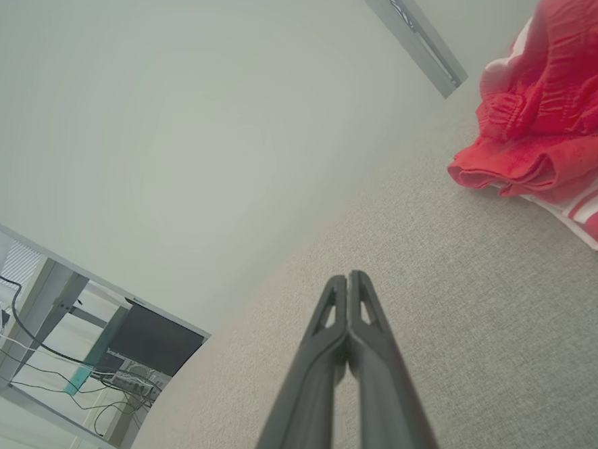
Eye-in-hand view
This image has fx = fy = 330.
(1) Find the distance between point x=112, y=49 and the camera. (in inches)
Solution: The depth is 29.4 inches.
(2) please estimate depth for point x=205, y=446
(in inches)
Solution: It's 14.6 inches away.
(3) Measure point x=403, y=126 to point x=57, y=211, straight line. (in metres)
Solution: About 0.895 metres.
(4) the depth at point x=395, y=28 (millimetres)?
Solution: 691 millimetres from the camera.
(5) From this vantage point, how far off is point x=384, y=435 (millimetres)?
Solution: Around 53 millimetres.
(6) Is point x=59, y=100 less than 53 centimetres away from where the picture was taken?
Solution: No.
